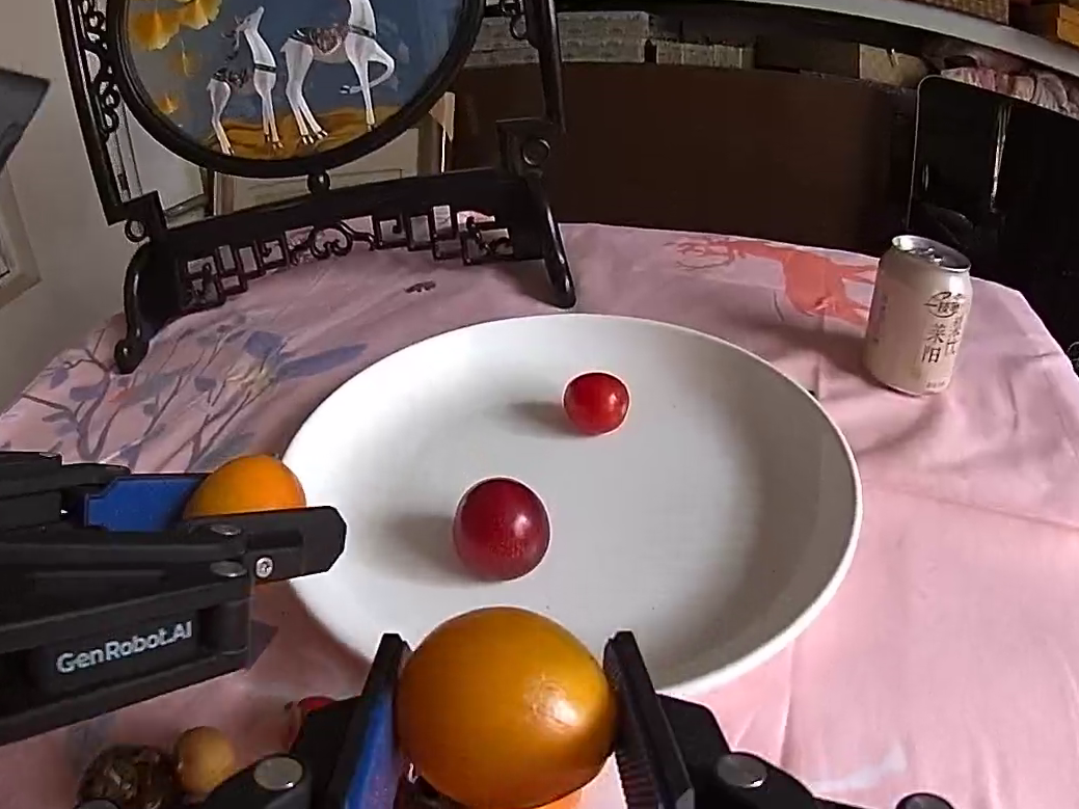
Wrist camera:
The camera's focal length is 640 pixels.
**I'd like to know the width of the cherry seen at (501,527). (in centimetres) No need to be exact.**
Approx. 4 centimeters.

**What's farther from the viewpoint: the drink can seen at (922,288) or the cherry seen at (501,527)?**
The drink can.

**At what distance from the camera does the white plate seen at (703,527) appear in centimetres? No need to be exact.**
Approx. 27 centimeters.

